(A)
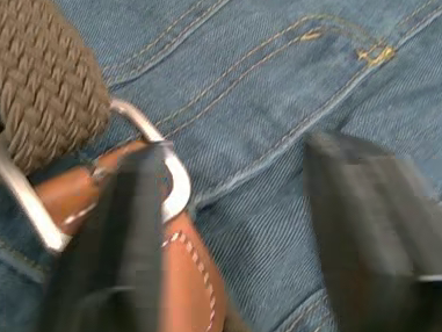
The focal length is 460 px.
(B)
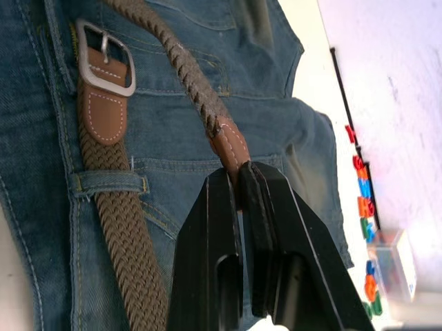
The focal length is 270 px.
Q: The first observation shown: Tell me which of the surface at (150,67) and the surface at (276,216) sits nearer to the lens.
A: The surface at (276,216)
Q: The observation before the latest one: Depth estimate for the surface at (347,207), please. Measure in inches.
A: 2.7 inches
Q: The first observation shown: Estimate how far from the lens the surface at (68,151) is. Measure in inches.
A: 5.2 inches
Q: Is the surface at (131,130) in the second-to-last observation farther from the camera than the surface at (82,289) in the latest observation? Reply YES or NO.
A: YES
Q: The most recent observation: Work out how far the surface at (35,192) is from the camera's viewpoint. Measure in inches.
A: 5.4 inches
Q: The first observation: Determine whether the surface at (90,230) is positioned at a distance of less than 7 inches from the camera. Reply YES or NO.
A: YES
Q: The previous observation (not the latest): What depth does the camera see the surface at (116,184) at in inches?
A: 3.2 inches
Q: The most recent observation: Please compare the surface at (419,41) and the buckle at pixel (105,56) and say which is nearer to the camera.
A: The buckle at pixel (105,56)
